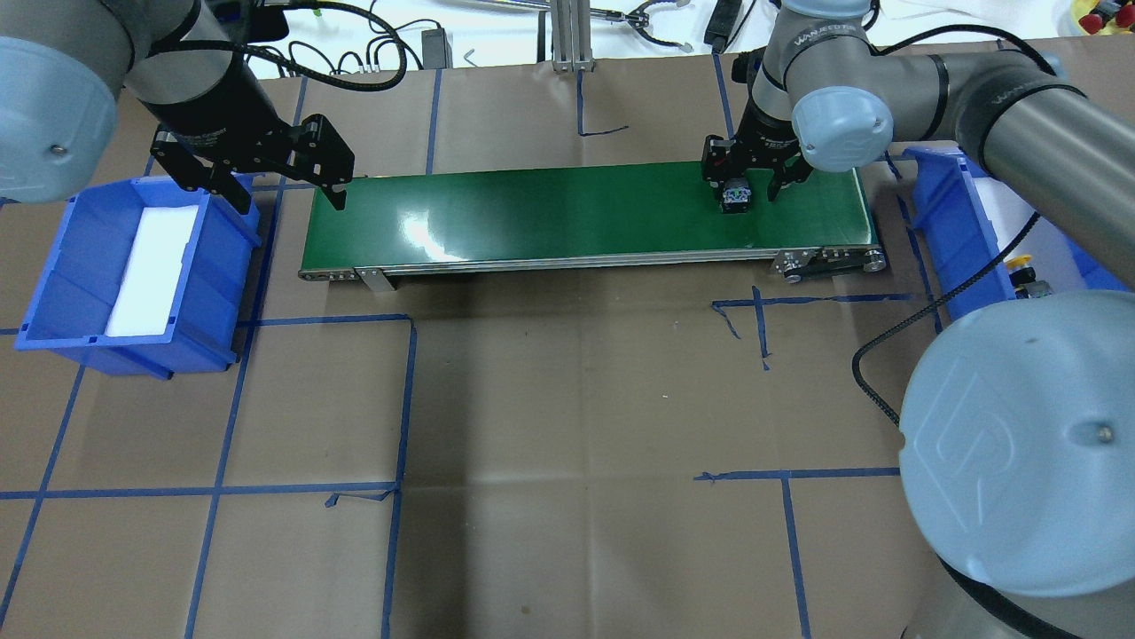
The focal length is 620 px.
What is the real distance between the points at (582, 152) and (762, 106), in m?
0.375
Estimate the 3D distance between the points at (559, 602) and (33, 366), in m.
0.834
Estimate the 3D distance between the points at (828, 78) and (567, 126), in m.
0.556
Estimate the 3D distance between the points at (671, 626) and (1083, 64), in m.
1.109
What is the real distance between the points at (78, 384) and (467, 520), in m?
0.603
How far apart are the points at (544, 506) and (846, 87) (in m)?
0.564
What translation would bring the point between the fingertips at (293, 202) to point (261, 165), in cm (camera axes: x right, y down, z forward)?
1.1, -1.5, -8.3
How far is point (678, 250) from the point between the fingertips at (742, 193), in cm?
12.1
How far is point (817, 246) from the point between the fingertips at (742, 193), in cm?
12.4
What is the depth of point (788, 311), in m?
0.866
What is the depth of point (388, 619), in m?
0.732
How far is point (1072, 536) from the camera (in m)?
0.212
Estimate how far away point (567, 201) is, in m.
0.879
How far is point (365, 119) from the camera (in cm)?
105.2
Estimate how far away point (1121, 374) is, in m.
0.213
